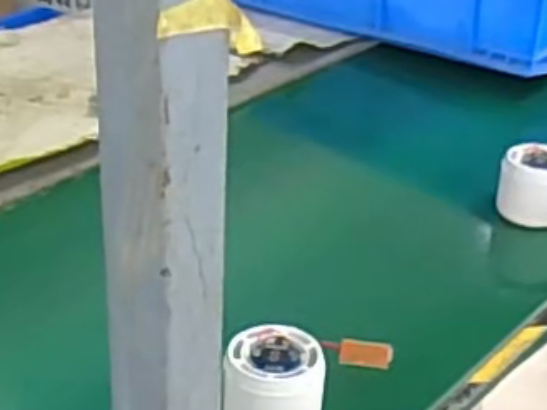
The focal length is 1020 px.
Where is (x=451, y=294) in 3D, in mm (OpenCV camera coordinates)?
(194, 98, 1119)

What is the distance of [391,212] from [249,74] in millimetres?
223

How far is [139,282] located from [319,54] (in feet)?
2.764

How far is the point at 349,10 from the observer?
46.40 inches

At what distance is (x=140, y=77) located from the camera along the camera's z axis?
0.973 ft

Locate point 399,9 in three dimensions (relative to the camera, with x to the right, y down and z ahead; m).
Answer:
(0.140, -0.217, 1.153)

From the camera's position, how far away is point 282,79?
1122 millimetres

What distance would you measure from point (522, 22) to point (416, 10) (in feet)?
0.446

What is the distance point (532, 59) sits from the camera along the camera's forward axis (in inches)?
42.12

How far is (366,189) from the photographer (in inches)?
45.70

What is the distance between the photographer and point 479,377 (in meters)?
0.639

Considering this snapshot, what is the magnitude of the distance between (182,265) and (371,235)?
844 millimetres

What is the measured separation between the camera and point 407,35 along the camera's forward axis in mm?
1161

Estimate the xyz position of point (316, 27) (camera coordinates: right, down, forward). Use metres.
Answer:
(0.049, -0.205, 1.196)

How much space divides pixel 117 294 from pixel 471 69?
848 mm

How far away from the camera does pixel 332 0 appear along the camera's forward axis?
3.900 ft

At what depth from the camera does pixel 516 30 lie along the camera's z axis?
3.476 ft

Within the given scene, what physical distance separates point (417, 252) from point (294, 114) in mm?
209
